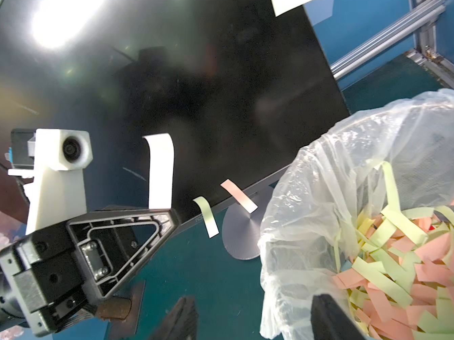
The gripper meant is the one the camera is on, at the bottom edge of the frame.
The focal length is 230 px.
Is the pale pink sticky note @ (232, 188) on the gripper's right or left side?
Left, judging by the image.
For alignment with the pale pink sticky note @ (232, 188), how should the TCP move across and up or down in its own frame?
Go 3.2 cm left and 9.6 cm down.
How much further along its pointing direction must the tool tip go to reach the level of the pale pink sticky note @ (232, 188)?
28.6 cm.
